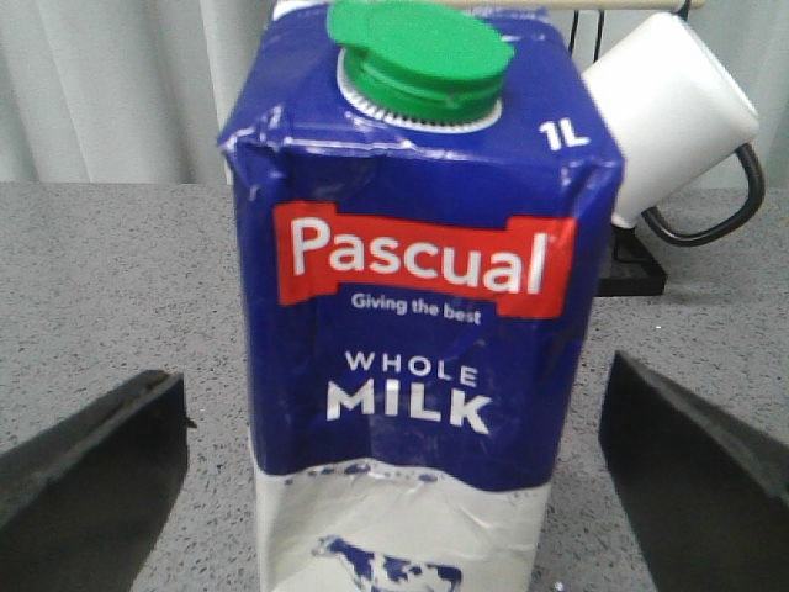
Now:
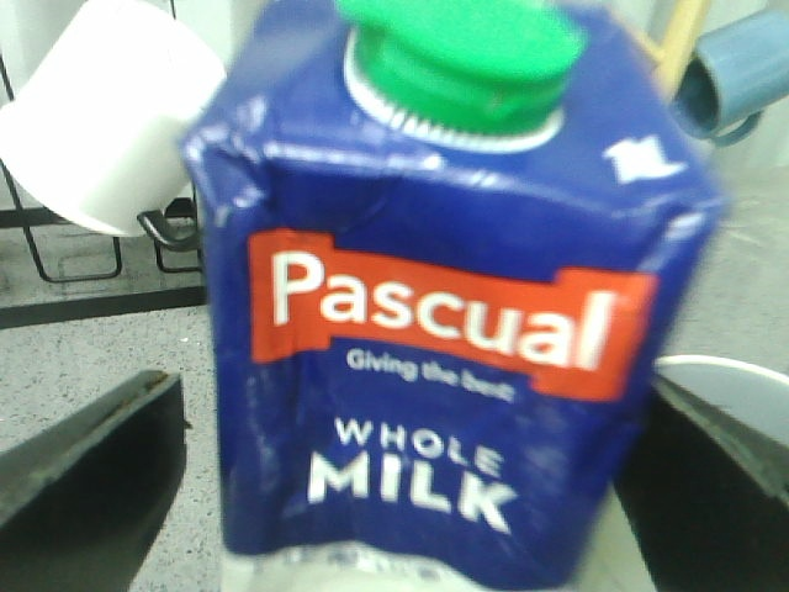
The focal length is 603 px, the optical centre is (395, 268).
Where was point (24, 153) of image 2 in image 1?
hidden
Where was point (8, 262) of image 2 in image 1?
hidden
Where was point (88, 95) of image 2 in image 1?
[680, 116]
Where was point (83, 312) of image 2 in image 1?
hidden
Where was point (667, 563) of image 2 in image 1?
on the gripper
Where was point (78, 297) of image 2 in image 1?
hidden
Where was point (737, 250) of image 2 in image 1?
out of view
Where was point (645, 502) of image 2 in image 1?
on the gripper
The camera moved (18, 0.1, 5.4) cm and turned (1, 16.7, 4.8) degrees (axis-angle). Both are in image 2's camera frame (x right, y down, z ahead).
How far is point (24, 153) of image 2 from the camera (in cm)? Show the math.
Same point in image 1: hidden, so can't triangulate
Depth by eye ≈ 28.9 cm
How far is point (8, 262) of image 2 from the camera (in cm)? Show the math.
Same point in image 1: hidden, so can't triangulate
Depth by eye ≈ 38.0 cm
